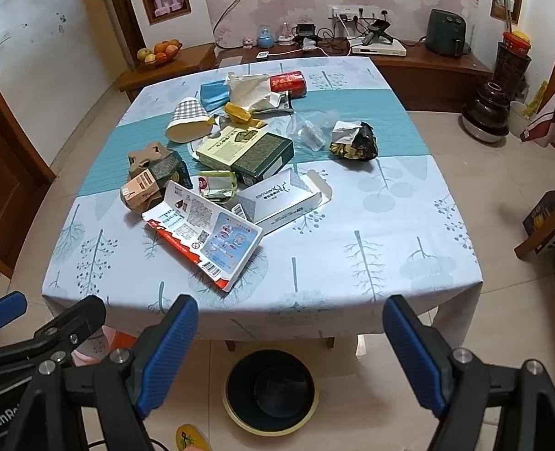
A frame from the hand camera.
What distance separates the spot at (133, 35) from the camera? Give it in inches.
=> 94.7 in.
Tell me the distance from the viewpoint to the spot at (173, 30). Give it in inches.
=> 53.4 in.
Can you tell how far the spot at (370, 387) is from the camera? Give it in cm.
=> 76.3 cm.
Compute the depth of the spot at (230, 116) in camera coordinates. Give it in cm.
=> 45.0 cm.
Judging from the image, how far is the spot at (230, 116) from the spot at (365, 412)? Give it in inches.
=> 35.4 in.
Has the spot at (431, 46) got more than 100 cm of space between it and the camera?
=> Yes.
